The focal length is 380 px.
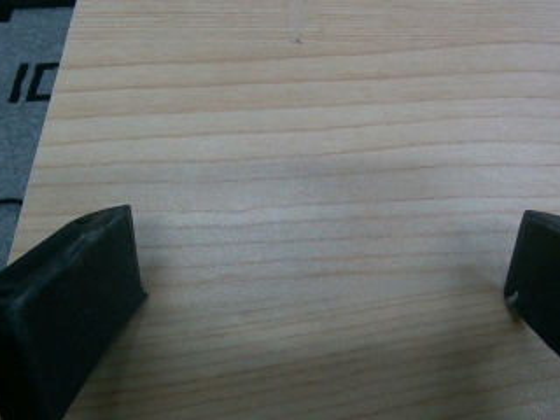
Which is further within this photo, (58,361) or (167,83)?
(167,83)

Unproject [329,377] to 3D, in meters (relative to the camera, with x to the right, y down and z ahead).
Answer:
(0.012, 0.040, 0.089)

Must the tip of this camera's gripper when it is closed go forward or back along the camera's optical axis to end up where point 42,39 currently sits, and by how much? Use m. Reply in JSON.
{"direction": "forward", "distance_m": 0.776}

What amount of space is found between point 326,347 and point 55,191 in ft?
0.287

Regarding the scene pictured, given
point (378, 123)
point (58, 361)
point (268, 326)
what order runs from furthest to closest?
point (378, 123), point (268, 326), point (58, 361)

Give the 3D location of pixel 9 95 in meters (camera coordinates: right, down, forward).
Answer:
(-0.581, -0.247, 0.823)

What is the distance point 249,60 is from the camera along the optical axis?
13.0cm

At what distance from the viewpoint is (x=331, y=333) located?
0.094m

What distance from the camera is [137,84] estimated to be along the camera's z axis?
126 mm

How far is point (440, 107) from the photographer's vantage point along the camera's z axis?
0.399 feet

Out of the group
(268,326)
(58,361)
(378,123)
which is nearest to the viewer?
(58,361)

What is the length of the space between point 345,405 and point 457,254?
4.9 centimetres

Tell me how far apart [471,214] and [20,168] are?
0.858 metres

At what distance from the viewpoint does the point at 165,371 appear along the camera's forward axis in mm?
90

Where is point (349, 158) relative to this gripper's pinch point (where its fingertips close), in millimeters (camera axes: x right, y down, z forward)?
(9, -23, 1)

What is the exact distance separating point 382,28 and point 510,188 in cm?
7.2

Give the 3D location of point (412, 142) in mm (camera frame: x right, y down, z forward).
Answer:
(41, -21, 116)

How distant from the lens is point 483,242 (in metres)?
0.103

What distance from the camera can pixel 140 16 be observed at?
13.9cm

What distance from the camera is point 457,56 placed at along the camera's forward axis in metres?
0.131

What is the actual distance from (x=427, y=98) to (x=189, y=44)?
0.083 m

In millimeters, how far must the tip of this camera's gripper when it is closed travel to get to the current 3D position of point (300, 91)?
48

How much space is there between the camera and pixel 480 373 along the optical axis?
89mm

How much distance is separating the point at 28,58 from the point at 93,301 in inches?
40.35

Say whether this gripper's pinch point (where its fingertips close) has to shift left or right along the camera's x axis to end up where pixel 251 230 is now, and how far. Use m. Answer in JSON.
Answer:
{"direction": "left", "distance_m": 0.020}

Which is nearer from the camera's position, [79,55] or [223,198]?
[223,198]

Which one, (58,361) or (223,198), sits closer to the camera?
(58,361)
